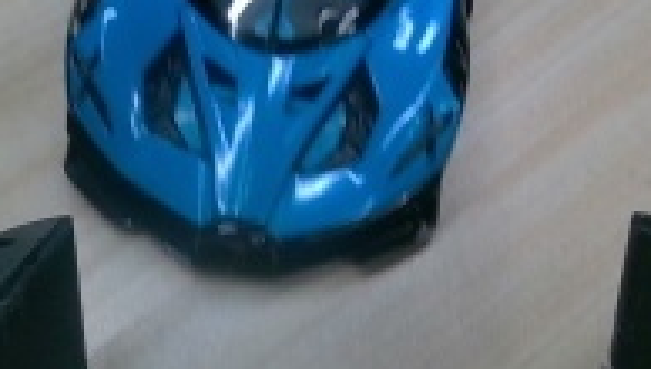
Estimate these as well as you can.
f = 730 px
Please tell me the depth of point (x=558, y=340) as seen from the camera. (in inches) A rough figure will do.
5 inches
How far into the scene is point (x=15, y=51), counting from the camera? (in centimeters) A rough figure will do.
14 centimeters
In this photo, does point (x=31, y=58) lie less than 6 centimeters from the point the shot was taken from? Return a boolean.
false
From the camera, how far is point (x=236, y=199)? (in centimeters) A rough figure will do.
12 centimeters
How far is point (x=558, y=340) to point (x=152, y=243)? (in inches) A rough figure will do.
3 inches
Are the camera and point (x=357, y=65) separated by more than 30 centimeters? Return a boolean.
false
